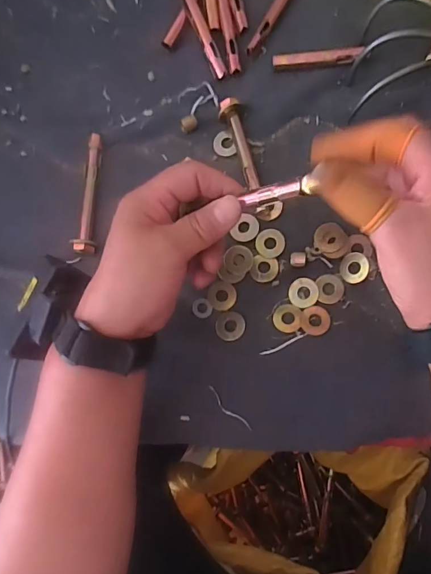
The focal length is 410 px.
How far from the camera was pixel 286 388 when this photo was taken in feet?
1.044

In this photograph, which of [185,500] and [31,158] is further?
[185,500]

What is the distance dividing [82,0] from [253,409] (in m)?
0.409

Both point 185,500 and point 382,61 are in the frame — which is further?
point 185,500

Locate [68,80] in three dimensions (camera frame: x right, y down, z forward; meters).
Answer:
(-0.131, -0.185, 0.421)

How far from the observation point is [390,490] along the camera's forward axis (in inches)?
16.54

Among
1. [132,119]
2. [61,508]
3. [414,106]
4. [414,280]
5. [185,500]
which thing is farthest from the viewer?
[185,500]

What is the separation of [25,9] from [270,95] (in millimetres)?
258

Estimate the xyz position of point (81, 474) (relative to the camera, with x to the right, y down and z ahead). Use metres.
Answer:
(-0.082, 0.120, 0.254)

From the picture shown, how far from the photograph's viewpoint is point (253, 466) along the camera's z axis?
1.603ft

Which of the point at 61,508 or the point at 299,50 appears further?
the point at 299,50

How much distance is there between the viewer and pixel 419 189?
21.0cm

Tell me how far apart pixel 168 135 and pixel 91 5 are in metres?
0.149

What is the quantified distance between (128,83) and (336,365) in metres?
0.312

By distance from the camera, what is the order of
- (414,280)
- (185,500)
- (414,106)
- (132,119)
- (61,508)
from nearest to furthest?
1. (414,280)
2. (61,508)
3. (414,106)
4. (132,119)
5. (185,500)

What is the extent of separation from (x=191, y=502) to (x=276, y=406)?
0.241m

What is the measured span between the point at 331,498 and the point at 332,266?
33.8cm

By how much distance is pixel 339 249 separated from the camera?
334mm

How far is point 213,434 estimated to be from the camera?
1.050 ft

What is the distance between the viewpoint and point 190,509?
464 mm

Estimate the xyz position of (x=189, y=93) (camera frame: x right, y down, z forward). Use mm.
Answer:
(-19, -165, 386)

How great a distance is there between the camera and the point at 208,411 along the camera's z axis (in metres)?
0.324

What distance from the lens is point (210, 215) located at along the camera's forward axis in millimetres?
268
